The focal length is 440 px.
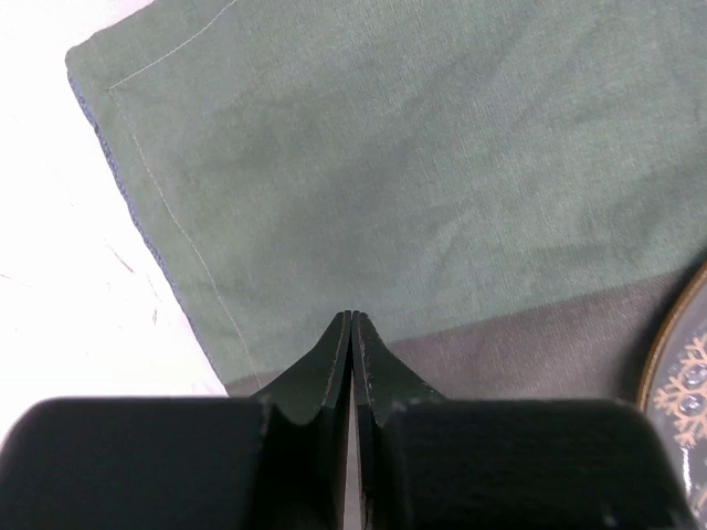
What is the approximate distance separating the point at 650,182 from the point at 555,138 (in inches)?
1.20

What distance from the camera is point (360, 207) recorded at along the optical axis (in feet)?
0.534

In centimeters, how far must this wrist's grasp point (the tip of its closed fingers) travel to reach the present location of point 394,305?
2.7

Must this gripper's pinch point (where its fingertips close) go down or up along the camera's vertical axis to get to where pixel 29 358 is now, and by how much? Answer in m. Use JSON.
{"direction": "down", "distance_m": 0.038}

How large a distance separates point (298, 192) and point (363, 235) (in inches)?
1.20

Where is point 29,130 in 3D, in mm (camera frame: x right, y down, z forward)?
(-163, -70, 214)

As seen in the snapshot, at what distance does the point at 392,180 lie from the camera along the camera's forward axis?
156 millimetres

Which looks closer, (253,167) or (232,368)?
(253,167)

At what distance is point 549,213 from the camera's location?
0.141m

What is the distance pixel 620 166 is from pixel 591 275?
0.035 m

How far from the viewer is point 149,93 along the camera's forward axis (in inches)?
6.93

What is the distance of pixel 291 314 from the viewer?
18.8 centimetres

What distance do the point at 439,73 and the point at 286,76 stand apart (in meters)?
0.054

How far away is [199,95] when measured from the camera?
168mm

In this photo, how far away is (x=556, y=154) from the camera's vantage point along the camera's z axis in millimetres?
136

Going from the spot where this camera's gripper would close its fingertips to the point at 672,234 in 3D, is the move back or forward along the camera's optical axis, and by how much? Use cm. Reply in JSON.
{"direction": "back", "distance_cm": 2.3}

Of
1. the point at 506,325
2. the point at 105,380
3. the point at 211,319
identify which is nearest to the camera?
the point at 506,325

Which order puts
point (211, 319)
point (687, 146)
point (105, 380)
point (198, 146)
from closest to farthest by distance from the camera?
point (687, 146) < point (198, 146) < point (211, 319) < point (105, 380)

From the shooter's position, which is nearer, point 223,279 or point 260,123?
point 260,123

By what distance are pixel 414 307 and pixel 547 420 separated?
5.33 inches

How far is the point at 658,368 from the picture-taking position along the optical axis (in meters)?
0.134

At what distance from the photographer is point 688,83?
0.395 feet

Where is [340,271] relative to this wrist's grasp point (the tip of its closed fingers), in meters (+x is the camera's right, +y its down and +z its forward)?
(-0.004, -0.017, 0.024)

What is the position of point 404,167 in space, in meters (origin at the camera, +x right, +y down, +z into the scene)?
(0.017, -0.037, 0.153)

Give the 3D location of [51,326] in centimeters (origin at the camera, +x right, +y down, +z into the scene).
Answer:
(-18.1, 3.2, 25.5)

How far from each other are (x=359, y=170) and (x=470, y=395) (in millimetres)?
96
